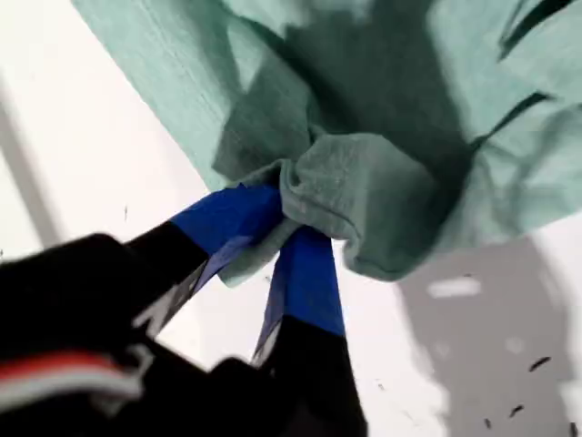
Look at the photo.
the surface at column 367, row 383 camera range	9.1 inches
the surface at column 386, row 419 depth value	9.3 inches
the surface at column 386, row 419 distance from the surface at column 368, row 369	1.3 inches
Euclidean distance the surface at column 387, row 416 to the surface at column 377, row 339	1.9 inches
the surface at column 387, row 416 depth (from camera)	9.3 inches
depth to the surface at column 377, row 339	8.6 inches
the surface at column 367, row 383 → the surface at column 195, row 331 length	4.8 inches
nearer item, the surface at column 368, row 369 vs the surface at column 195, row 331	The surface at column 368, row 369
